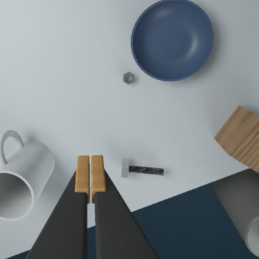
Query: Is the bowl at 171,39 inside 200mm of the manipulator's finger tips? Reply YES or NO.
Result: NO.
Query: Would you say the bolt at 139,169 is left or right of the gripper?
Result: Right.
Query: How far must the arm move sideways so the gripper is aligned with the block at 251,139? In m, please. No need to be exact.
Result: Right 0.20m.
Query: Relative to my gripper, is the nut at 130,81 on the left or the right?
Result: Right.
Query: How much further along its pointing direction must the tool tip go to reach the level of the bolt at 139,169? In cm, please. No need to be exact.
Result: 24cm.
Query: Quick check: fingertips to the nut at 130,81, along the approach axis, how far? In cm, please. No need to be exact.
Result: 27cm.
